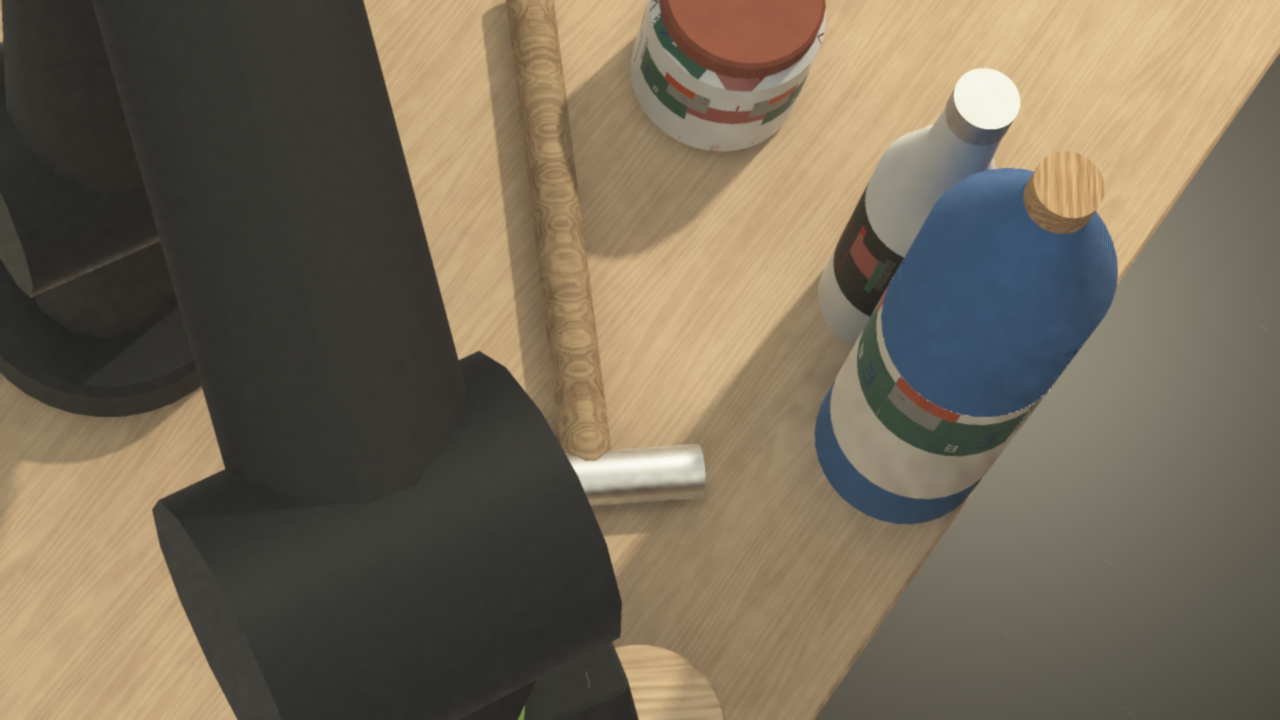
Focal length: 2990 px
[request] Distance from the hammer at (573, 286) to the bottle at (968, 338)?
[reply] 0.27 meters
[request] Can you see whether the spot at pixel (827, 169) or the bottle at (968, 338) is farther from the camera?
[reply] The spot at pixel (827, 169)
[request] Give me the direct distance from the spot at pixel (375, 23) to the spot at pixel (599, 459).
[reply] 0.27 meters
[request] distance from the spot at pixel (827, 169) to the spot at pixel (887, 179)?
[reply] 0.16 meters
